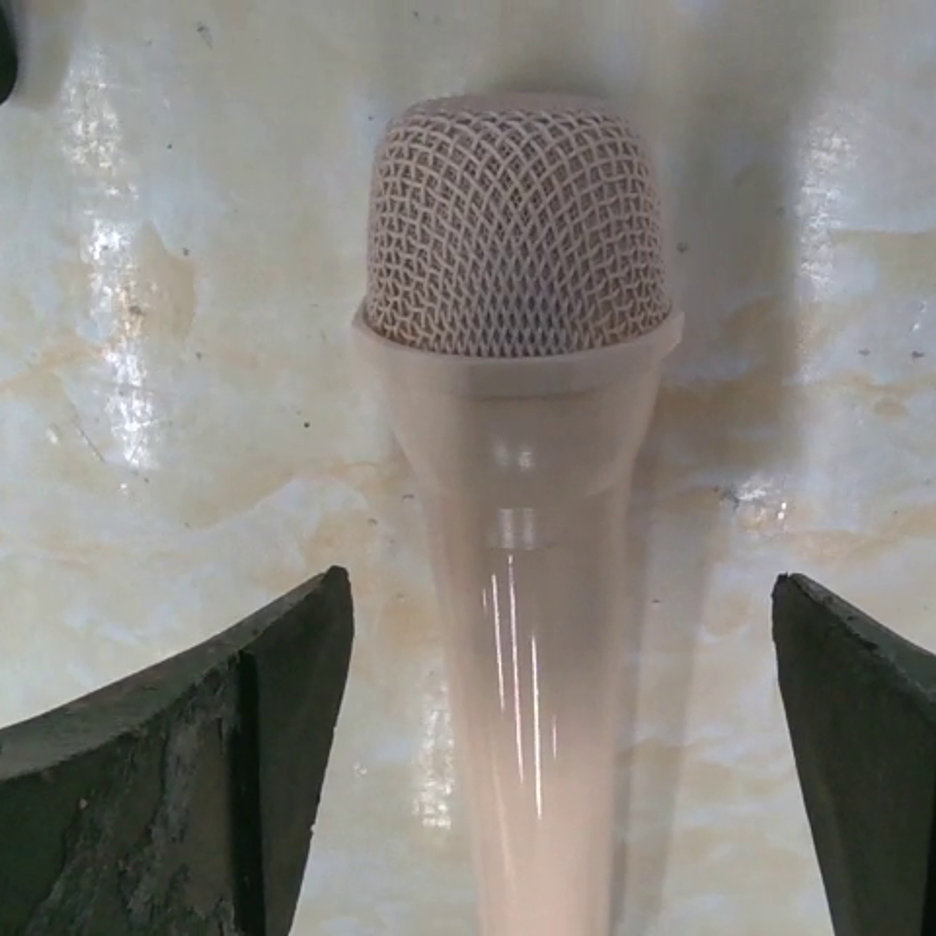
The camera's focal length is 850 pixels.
Q: how far are the fingertips from the microphone? (Unit: cm)
5.3 cm.
